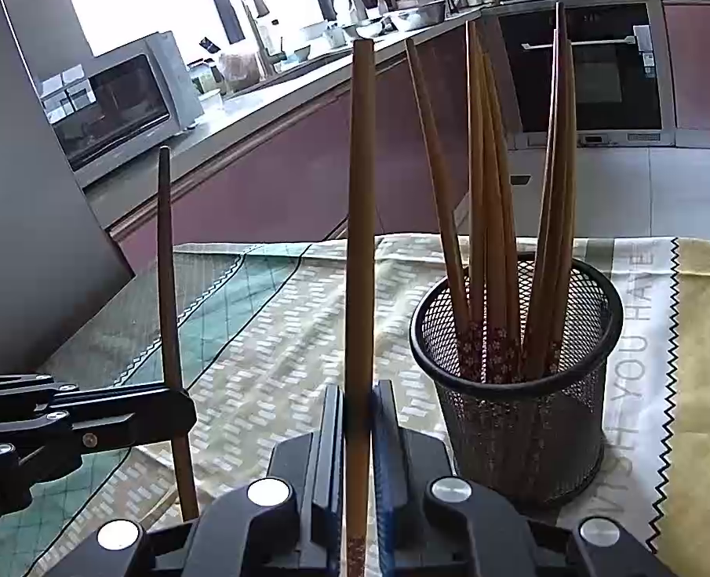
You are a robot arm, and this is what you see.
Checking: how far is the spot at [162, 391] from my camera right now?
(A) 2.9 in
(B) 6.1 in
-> B
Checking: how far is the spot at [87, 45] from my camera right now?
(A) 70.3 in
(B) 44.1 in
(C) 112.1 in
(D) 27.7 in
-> B
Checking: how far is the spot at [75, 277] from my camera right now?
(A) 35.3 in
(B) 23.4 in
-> B
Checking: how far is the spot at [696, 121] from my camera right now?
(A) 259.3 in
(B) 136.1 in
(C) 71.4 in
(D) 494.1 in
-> C
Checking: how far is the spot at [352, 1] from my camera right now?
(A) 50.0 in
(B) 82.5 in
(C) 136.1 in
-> B
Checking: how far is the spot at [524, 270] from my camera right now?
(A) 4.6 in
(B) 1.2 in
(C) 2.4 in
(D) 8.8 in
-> D
